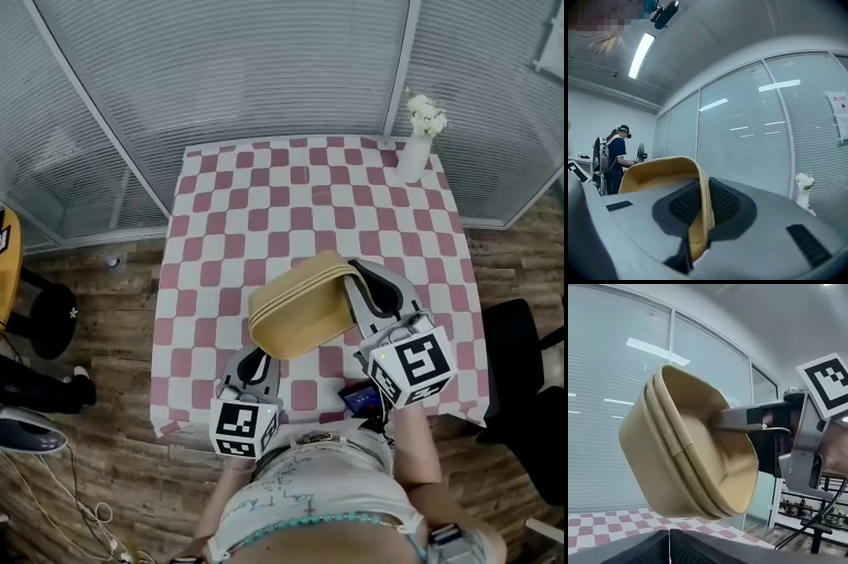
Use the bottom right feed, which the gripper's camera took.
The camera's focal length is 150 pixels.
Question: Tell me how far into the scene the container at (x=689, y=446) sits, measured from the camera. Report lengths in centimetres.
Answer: I'd estimate 7.9 centimetres.

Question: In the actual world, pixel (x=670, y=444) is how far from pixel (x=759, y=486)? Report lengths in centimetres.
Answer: About 209.1 centimetres, straight-line.

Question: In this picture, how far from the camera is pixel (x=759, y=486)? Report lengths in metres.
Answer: I'd say 1.878 metres.

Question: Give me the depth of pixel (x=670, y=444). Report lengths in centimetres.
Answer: 8.2 centimetres or so.

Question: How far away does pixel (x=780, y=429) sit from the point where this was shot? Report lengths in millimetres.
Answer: Roughly 174 millimetres.

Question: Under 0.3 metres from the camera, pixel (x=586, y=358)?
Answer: no

